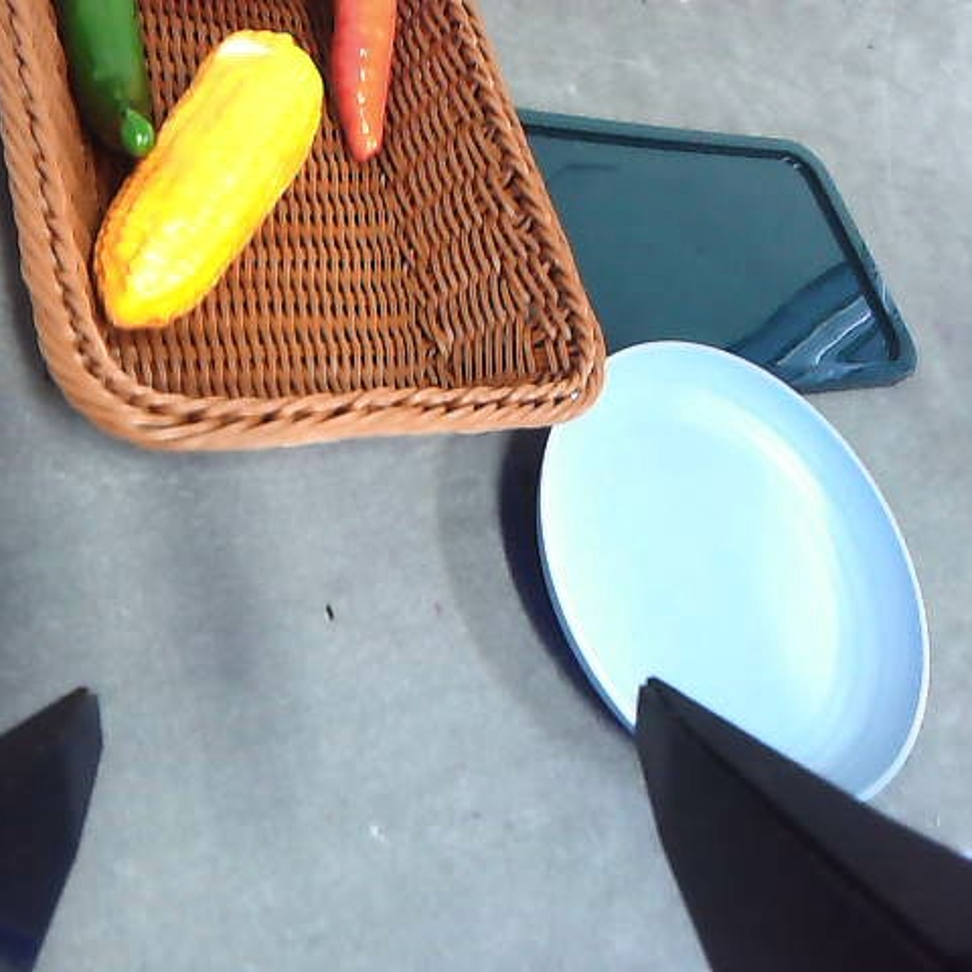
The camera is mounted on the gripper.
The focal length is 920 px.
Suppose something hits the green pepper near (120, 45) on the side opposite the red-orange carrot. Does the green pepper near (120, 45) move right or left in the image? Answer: Right.
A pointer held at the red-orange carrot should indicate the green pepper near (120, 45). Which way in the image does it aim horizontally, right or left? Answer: Left.
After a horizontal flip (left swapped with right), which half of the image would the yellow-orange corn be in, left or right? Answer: Right.
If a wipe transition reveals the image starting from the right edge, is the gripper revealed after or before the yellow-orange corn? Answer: Before.
